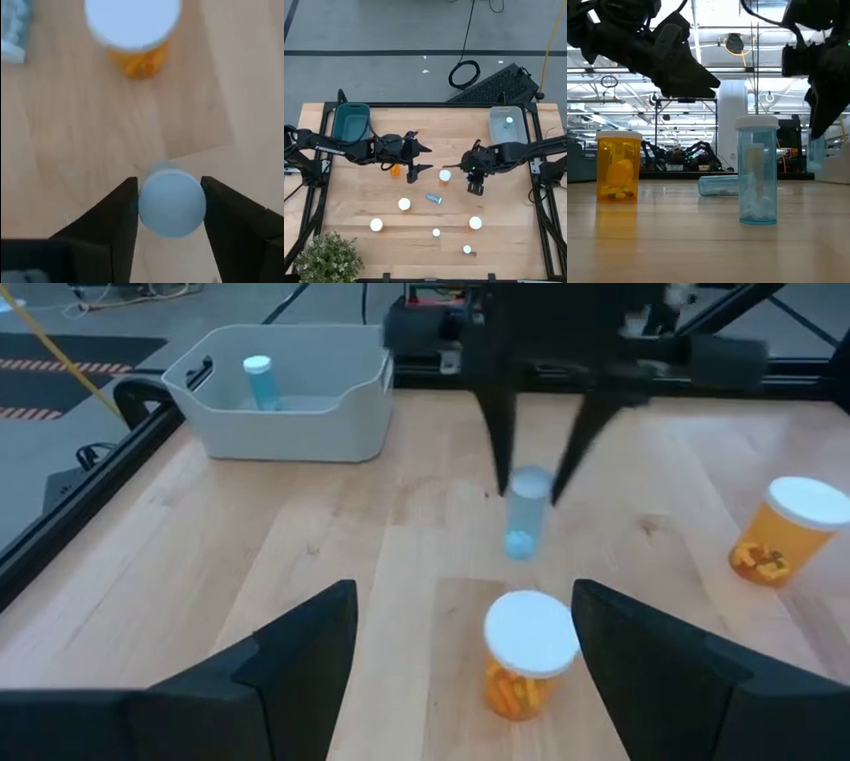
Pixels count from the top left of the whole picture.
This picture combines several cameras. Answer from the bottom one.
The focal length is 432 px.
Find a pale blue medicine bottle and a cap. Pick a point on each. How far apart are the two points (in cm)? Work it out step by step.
Pale blue medicine bottle: pixel (526, 512), depth ~ 26.0 cm
Cap: pixel (533, 483), depth ~ 25.3 cm
Offset across the image ~ 1.7 cm
Depth offset = 26.0 - 25.3 = 0.7 cm
Straight-line distance = sqrt(offset across the image**2 + depth offset**2) = sqrt(1.7**2 + 0.7**2) = 1.8 cm
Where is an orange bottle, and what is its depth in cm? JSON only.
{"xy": [528, 661], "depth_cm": 19.2}
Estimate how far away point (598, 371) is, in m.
0.214
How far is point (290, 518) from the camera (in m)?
0.357
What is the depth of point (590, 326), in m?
0.171
